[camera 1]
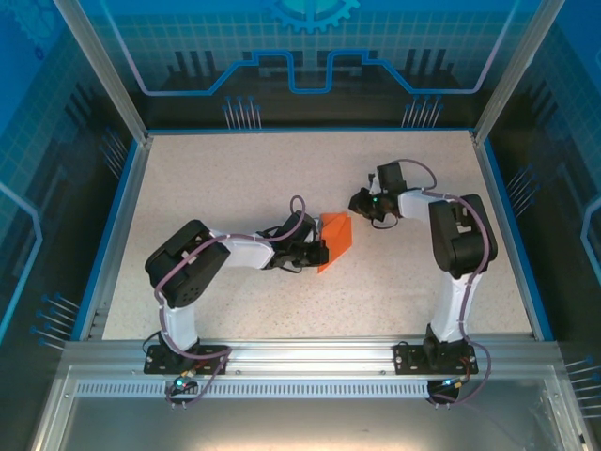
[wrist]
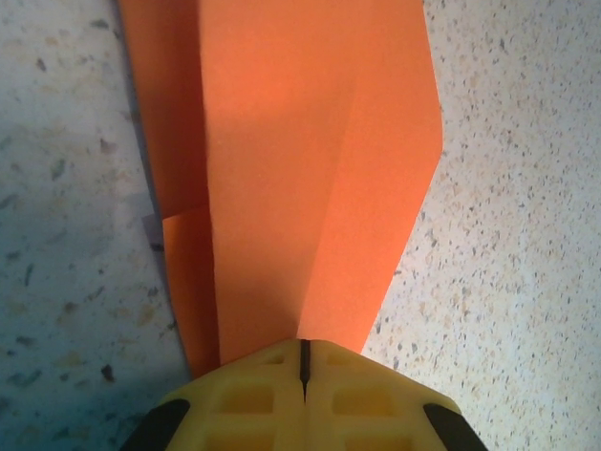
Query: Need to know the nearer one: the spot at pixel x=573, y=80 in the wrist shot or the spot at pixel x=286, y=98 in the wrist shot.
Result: spot at pixel x=286, y=98 in the wrist shot
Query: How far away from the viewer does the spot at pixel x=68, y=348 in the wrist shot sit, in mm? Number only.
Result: 67
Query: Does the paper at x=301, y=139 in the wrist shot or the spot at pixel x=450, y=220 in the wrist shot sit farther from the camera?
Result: spot at pixel x=450, y=220 in the wrist shot
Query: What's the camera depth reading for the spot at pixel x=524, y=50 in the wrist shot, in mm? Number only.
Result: 158
